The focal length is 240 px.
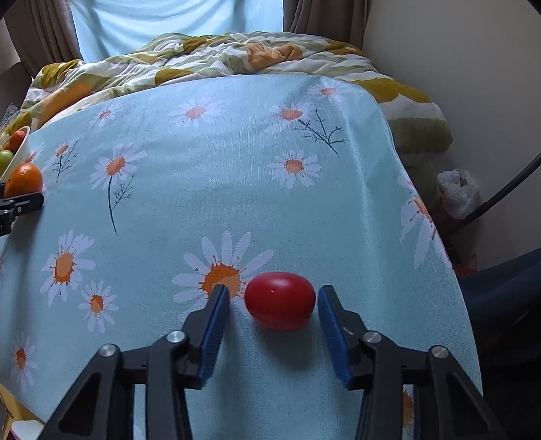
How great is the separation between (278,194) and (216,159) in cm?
6.1

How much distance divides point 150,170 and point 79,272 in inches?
4.00

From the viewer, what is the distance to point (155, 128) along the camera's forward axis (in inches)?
8.33

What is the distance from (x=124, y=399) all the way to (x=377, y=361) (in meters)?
0.085

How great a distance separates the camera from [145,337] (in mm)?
112

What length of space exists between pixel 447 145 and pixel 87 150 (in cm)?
64.2

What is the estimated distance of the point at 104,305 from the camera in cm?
12.0

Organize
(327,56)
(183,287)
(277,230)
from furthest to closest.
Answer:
(327,56), (277,230), (183,287)

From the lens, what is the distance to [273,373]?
10.4cm

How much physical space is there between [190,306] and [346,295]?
90mm

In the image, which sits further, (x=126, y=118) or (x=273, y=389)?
(x=126, y=118)

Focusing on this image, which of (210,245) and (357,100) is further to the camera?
(357,100)

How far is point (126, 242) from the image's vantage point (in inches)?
5.68

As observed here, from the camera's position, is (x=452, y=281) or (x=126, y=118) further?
(x=126, y=118)

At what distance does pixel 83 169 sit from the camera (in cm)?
18.7

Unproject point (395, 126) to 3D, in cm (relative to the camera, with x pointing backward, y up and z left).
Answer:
(-40.4, 19.1, -25.1)

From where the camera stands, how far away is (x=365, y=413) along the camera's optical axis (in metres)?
0.045

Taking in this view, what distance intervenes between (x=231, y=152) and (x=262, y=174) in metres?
0.037

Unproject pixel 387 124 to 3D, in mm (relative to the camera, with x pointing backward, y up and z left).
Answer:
(-161, 77, -92)

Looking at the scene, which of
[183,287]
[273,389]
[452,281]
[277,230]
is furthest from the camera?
[277,230]

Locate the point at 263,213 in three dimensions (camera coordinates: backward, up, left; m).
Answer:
(-0.157, 0.004, 0.005)

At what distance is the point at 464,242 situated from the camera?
56.2cm

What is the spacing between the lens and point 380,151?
0.152 meters
